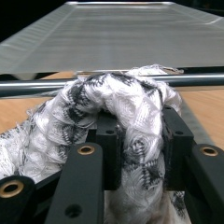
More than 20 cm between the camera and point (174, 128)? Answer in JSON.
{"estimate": false}
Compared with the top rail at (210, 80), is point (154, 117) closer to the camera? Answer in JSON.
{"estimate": true}
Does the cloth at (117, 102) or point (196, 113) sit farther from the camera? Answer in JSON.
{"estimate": "point (196, 113)"}
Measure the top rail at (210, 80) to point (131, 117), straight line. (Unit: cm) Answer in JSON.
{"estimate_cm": 6.5}
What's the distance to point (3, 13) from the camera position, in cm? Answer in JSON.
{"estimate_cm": 97.8}
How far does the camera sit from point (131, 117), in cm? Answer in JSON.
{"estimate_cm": 8.0}
